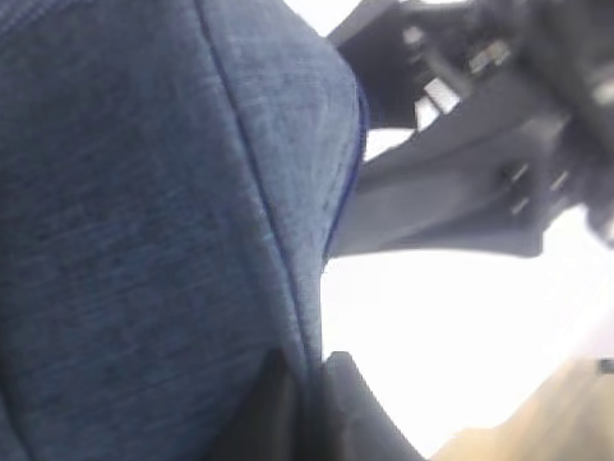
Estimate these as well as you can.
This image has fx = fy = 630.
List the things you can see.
Blue fabric, dark gripper fingers, blurry grey mechanical part, white surface, tan patch.
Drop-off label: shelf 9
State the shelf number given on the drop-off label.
The drop-off label says shelf 9.
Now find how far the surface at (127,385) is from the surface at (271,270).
3.2 cm
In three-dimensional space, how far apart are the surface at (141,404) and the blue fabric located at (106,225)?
3.2 cm
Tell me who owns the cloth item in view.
Can't tell from the photo.
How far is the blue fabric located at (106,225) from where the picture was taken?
10.7 cm
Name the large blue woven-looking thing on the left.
A piece of blue fabric.
